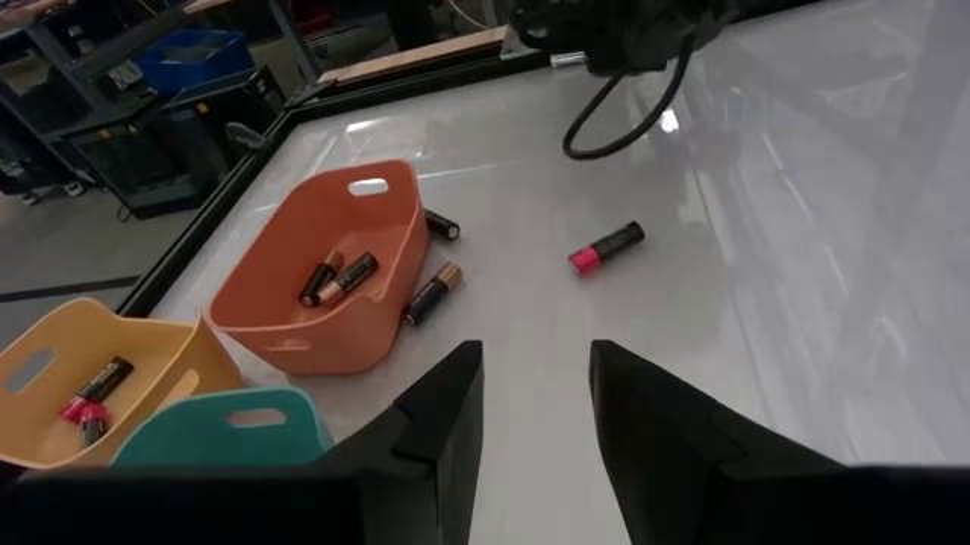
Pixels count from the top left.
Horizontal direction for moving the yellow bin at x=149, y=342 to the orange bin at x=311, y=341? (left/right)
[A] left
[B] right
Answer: [B] right
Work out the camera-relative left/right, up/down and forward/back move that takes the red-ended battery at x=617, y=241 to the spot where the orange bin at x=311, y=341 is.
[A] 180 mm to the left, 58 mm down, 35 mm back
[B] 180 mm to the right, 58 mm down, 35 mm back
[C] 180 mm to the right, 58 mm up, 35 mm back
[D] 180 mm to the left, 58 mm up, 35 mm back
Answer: [A] 180 mm to the left, 58 mm down, 35 mm back
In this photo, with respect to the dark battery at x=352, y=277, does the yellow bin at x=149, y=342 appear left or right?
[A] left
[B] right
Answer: [A] left
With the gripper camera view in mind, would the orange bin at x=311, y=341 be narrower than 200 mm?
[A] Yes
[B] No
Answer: [A] Yes
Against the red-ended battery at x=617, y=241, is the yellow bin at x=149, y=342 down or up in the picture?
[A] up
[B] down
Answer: [B] down
